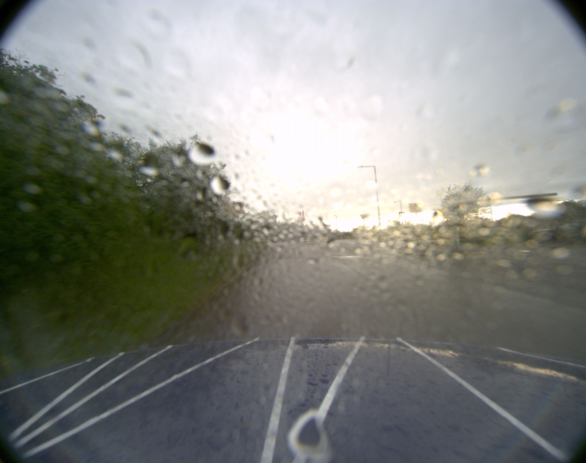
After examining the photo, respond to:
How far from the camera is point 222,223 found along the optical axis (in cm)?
1275

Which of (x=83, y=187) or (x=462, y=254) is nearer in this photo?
(x=83, y=187)

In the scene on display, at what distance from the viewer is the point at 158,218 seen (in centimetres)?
600

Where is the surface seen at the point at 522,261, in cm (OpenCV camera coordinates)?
(825, 99, 742)

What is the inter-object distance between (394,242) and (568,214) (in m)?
56.8

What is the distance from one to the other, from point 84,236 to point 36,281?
0.73 meters

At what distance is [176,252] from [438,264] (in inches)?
496

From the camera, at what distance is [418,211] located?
14.4 metres

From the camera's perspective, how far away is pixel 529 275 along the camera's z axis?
5.74m

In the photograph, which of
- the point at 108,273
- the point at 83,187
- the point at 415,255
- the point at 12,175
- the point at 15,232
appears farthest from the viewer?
the point at 415,255

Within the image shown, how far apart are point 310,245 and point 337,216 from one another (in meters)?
43.9

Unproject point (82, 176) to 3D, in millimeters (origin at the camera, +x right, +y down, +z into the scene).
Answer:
(-2811, -759, 2733)

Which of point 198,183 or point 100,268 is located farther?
point 198,183

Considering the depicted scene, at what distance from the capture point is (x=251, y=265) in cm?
910

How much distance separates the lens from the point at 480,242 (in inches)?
571

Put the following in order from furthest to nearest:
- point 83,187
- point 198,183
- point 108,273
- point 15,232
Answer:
point 198,183 → point 108,273 → point 83,187 → point 15,232

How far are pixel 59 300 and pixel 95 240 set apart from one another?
0.79m

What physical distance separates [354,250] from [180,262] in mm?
11042

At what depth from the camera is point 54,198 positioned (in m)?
2.65

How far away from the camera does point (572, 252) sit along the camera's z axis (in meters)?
8.80

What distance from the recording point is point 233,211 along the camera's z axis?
10.6 metres

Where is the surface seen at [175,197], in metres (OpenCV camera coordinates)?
(-6.03, -1.85, 10.49)

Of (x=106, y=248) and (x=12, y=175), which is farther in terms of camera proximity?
(x=106, y=248)
